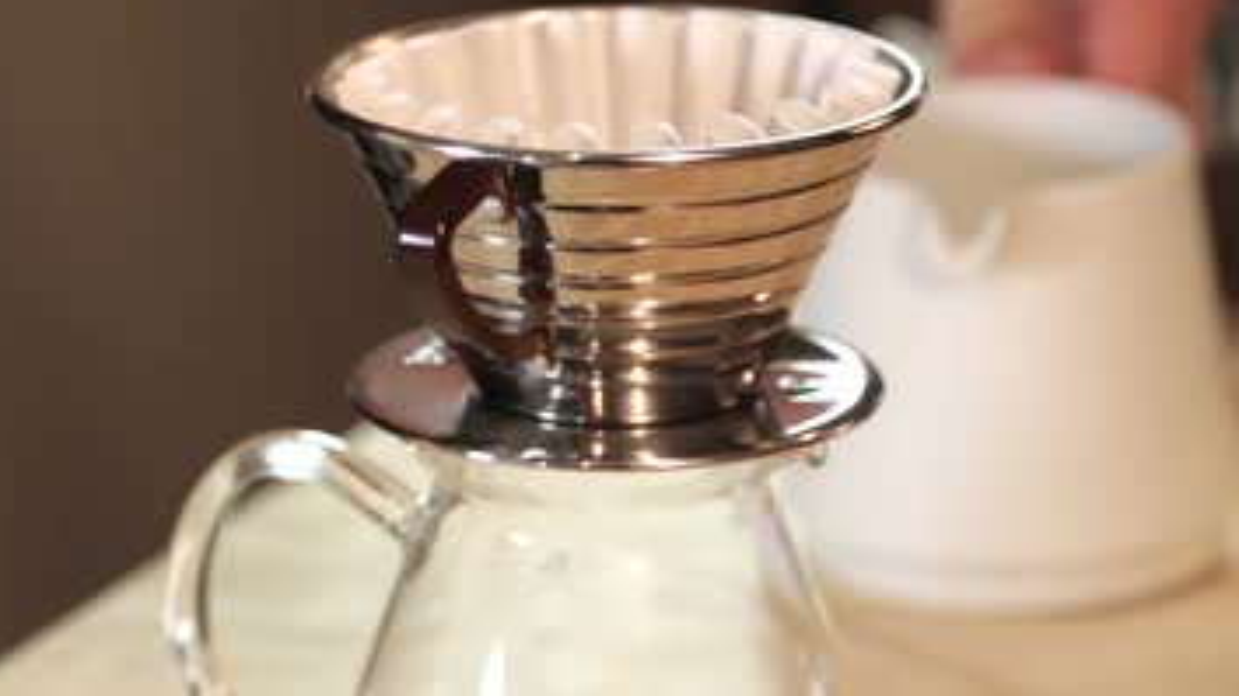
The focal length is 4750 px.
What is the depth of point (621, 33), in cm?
91.9
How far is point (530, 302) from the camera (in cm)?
85.2
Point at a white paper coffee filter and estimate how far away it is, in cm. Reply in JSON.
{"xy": [621, 78], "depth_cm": 91.6}
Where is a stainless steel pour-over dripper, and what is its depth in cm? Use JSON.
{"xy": [614, 197], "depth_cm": 83.1}
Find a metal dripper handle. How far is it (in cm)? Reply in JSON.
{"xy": [442, 267], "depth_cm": 84.5}
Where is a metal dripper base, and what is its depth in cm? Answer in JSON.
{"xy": [750, 428], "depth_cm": 86.0}
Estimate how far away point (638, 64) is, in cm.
91.5
